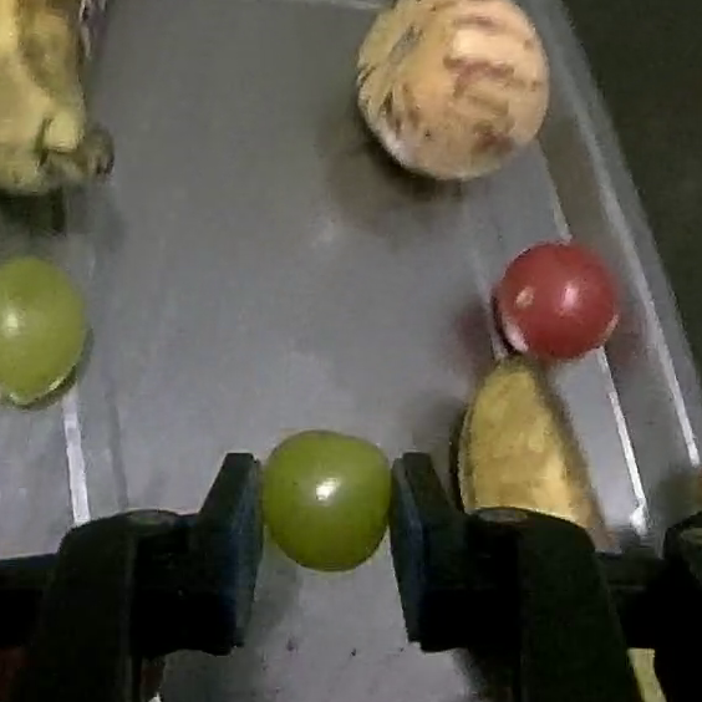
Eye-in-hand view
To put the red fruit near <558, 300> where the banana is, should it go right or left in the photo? Left
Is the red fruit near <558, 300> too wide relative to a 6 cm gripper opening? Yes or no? No
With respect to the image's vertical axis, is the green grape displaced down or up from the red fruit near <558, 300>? Down
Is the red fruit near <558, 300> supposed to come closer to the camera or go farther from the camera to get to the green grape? Closer
